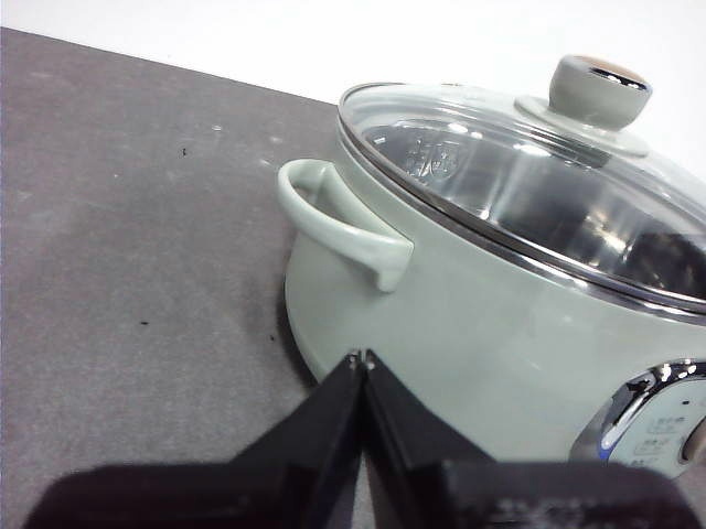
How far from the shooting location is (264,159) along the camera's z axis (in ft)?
1.70

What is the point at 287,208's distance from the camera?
202 mm

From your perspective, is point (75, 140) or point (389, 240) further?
point (75, 140)

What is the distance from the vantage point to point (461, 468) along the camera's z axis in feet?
0.18

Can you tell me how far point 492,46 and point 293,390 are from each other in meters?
0.68

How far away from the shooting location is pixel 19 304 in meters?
0.27

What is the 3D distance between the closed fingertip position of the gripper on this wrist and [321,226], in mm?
74

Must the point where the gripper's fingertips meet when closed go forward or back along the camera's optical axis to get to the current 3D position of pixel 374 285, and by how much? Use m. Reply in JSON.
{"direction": "forward", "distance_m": 0.084}

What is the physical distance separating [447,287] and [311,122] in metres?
0.51

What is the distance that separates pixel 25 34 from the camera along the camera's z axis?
62.5cm

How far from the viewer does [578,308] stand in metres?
0.18

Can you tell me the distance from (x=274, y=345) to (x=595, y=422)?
7.04 inches

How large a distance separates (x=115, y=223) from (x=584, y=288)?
0.31 meters

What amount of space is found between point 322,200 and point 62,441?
15.6cm

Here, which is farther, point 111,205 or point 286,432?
point 111,205

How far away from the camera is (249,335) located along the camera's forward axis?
11.95 inches

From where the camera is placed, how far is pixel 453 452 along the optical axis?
81mm

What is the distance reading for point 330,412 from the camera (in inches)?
3.76

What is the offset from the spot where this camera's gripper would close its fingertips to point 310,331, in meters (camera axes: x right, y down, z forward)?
(-0.026, 0.008, 0.128)

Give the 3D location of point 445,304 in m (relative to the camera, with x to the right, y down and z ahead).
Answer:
(0.033, 0.016, 0.198)

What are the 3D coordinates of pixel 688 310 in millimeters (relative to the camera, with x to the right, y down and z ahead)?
(117, 16, 179)

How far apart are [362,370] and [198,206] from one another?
1.072 ft

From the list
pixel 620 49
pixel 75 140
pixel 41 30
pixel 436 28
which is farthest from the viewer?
pixel 620 49

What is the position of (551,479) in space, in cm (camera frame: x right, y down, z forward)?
(2.1, 2.3, 5.5)

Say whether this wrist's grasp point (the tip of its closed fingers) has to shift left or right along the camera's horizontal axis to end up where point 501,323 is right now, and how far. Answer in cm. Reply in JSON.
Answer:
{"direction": "right", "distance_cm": 5.3}

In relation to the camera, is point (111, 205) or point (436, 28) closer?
point (111, 205)

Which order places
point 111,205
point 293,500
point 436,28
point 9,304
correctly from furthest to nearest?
point 436,28 > point 111,205 > point 9,304 > point 293,500
